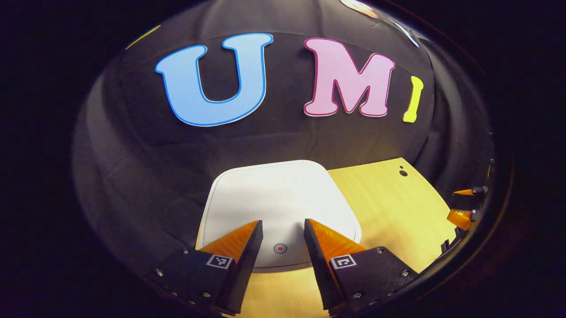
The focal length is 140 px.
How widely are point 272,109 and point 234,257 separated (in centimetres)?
40.1

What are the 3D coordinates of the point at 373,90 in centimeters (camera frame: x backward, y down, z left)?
(-35.4, -28.2, -31.6)

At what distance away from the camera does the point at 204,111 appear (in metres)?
0.335

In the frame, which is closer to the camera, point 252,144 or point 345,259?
point 345,259

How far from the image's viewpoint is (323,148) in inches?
21.00

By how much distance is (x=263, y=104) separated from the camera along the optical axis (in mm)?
369

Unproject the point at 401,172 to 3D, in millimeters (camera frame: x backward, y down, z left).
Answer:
(-589, 69, -673)

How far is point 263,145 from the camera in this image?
1.563 ft

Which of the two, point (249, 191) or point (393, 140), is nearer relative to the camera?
point (249, 191)

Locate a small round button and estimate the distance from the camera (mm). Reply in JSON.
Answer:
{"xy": [279, 248], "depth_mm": 138}

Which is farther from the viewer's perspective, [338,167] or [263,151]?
[338,167]

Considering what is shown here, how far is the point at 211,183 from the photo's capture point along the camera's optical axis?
570 millimetres

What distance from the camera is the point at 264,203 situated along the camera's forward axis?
0.642 ft

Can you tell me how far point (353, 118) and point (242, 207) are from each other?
47.2cm

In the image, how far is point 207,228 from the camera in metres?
0.159

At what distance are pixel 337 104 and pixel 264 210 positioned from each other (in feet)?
1.334

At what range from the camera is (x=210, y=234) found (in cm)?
15.1

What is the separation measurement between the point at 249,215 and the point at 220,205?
0.173ft
